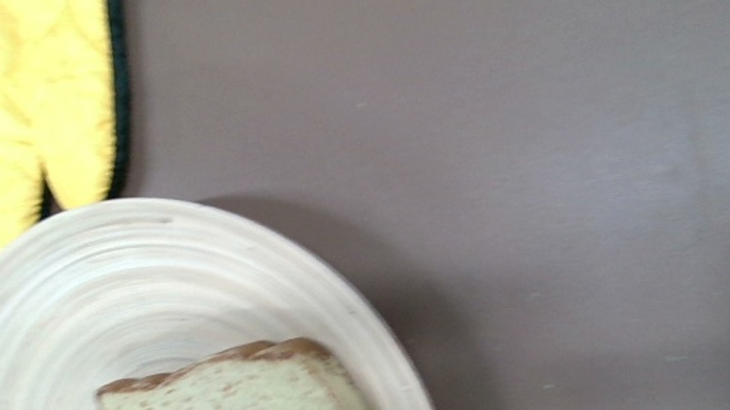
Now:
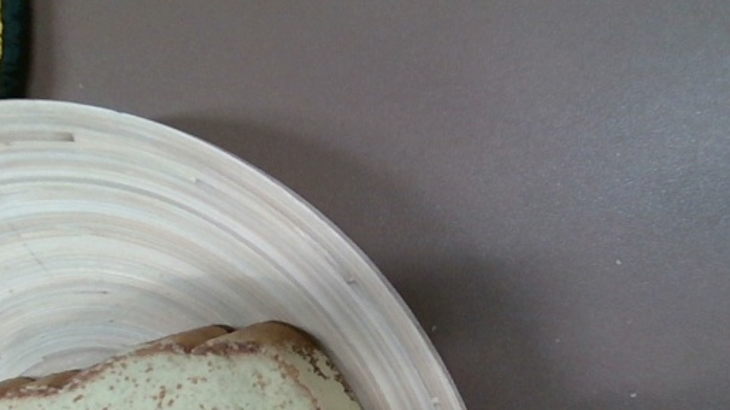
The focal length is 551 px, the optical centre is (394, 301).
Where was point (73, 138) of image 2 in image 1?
[170, 220]
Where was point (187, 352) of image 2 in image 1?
[245, 359]
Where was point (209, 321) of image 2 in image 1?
[257, 338]
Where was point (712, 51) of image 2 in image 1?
[592, 153]
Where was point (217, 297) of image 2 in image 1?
[263, 322]
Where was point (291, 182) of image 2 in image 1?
[311, 240]
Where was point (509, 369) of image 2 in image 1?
[463, 369]
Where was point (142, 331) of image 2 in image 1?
[210, 345]
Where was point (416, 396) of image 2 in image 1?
[394, 385]
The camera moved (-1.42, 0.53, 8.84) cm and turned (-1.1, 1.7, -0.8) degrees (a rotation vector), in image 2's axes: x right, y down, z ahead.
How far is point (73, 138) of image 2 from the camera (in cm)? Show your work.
Match in image 1: (170, 220)
Lens distortion: small
Corrected for the turn = (170, 220) rotated by (1.1, -1.7, 0.8) degrees = (151, 205)
Shift in x = 151 - 73 = 78 px
Pixels from centre = 151 - 394 = -243 px
Depth = (focal length * move right - pixels from centre * move ahead) / shift = (551 * (-1.42) - (-243) * 8.84) / 78 = (-782.42 - (-2148.12)) / 78 = 1365.7 / 78 = 17.5 cm
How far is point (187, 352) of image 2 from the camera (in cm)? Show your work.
Match in image 1: (245, 359)
Lens distortion: small
Corrected for the turn = (245, 359) rotated by (1.1, -1.7, 0.8) degrees = (227, 347)
Shift in x = 227 - 187 = 40 px
Pixels from centre = 227 - 394 = -167 px
Depth = (focal length * move right - pixels from centre * move ahead) / shift = (551 * (-1.42) - (-167) * 8.84) / 40 = (-782.42 - (-1476.28)) / 40 = 693.86 / 40 = 17.3 cm
